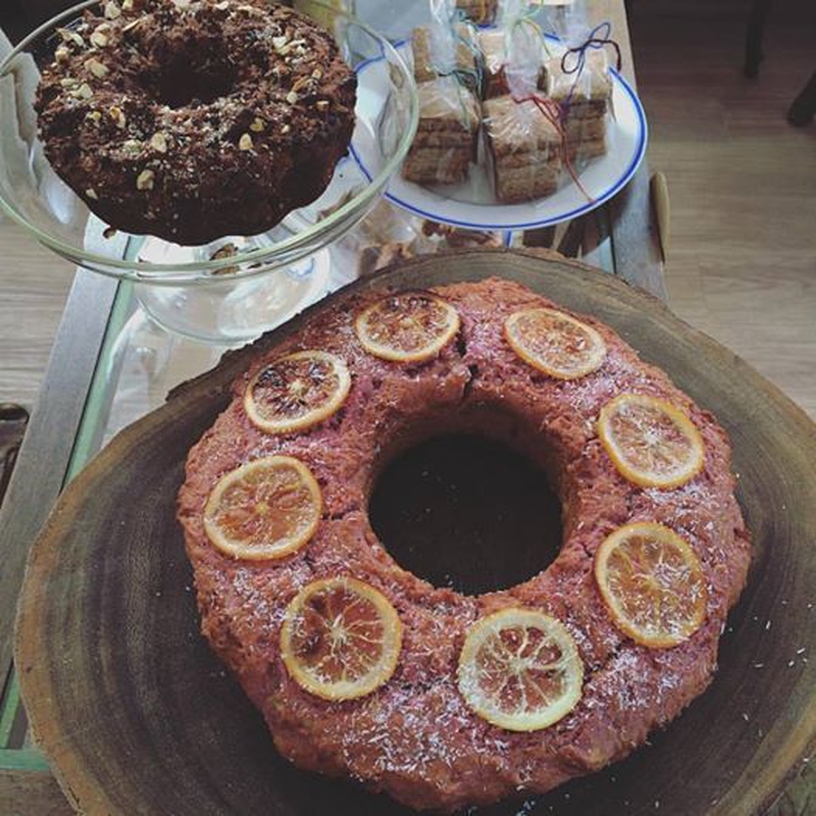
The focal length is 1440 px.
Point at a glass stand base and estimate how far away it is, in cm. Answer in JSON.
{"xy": [238, 303], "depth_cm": 115.2}
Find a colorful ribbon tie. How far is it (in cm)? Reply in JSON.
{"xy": [590, 42], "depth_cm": 120.3}
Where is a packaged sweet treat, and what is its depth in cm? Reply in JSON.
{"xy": [582, 101], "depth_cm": 118.5}
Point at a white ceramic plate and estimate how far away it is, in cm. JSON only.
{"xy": [478, 186], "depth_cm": 120.1}
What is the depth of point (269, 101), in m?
0.974
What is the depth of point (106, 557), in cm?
98.1
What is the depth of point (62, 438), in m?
1.065
